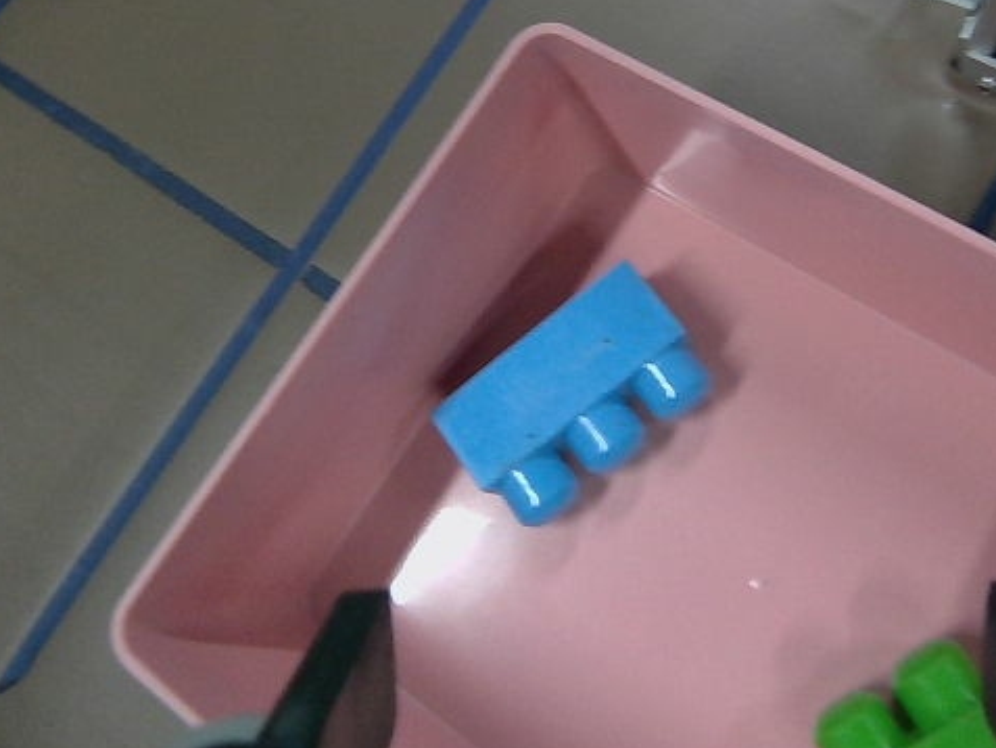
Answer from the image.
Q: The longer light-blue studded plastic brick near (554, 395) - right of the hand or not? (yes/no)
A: no
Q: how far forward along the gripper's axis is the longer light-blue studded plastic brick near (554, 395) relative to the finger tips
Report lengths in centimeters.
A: 19.7 cm
